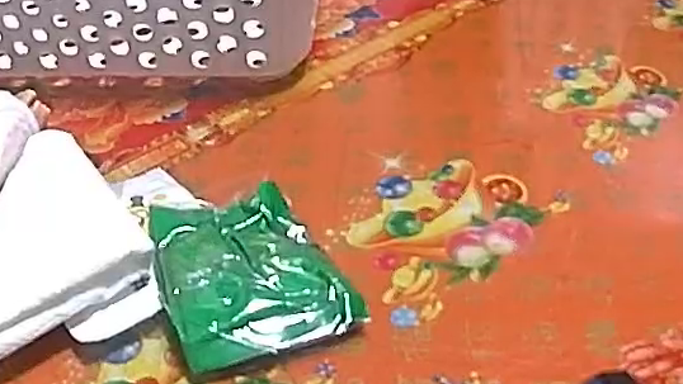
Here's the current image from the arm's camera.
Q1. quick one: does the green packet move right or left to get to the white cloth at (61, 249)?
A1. left

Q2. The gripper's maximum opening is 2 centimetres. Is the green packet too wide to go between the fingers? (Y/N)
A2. Y

